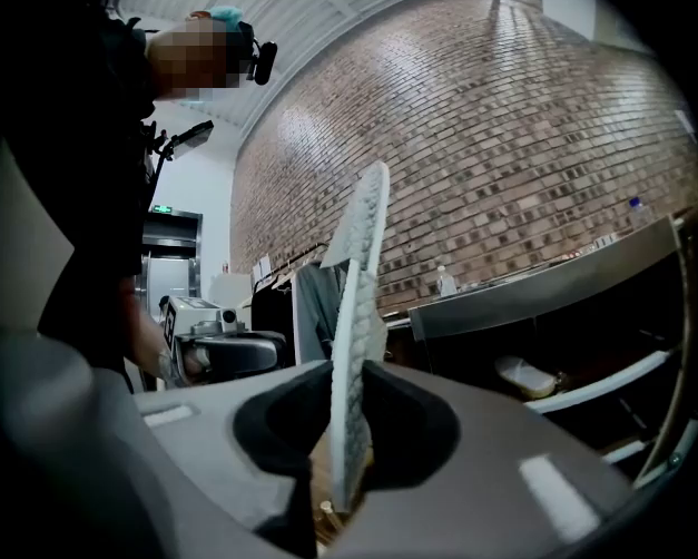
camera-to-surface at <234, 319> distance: 21 cm.
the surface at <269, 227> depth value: 171 cm.
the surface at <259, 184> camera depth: 197 cm.
